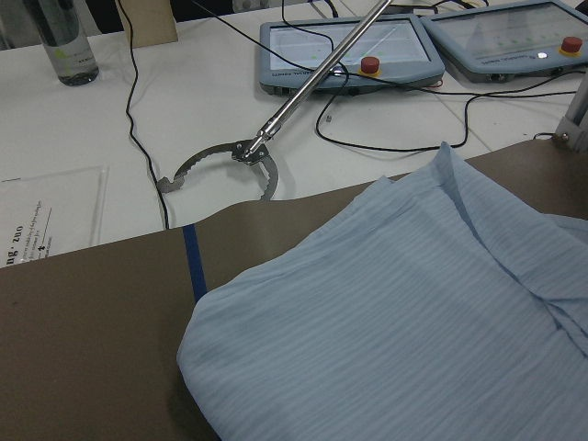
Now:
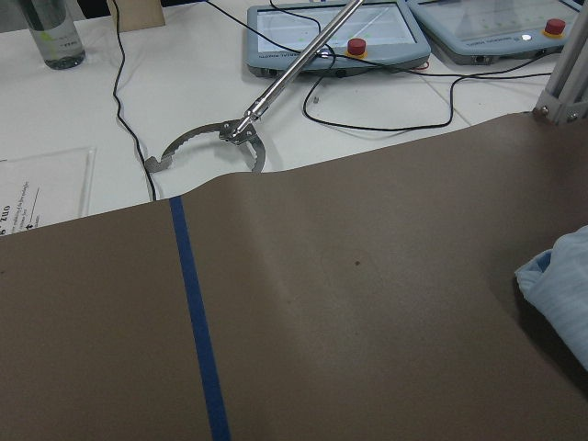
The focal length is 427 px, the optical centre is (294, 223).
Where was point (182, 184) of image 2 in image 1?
[194, 206]
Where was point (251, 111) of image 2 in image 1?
[263, 131]
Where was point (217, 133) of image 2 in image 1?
[229, 153]
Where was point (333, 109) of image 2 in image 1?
[347, 128]
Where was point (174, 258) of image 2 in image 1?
[186, 291]
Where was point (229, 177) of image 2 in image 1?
[242, 206]
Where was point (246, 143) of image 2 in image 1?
[259, 164]
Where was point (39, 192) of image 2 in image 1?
[51, 212]
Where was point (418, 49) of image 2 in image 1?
[432, 67]
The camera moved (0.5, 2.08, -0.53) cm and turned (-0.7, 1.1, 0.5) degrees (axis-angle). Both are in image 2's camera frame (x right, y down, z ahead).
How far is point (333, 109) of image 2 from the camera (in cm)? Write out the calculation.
Match in image 1: (347, 128)
Lens distortion: small
Without the rotation = (347, 128) rotated by (0.7, -1.1, -0.5) degrees = (338, 122)
Parallax in y = 122 - 109 = 13 px
Pixels from centre = 122 - 223 = -101 px
Depth = (focal length × move down - pixels from centre × move ahead) / parallax = (427 × 2.08 - (-101) × (-0.53)) / 13 = (888.16 - 53.53) / 13 = 834.63 / 13 = 64.2 cm
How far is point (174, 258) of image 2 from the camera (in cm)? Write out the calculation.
Match in image 1: (186, 291)
Lens distortion: small
Without the rotation = (186, 291) rotated by (0.7, -1.1, -0.5) degrees = (178, 287)
Parallax in y = 287 - 258 = 29 px
Pixels from centre = 287 - 223 = 64 px
Depth = (focal length × move down - pixels from centre × move ahead) / parallax = (427 × 2.08 - 64 × (-0.53)) / 29 = (888.16 - (-33.92)) / 29 = 922.08 / 29 = 31.8 cm
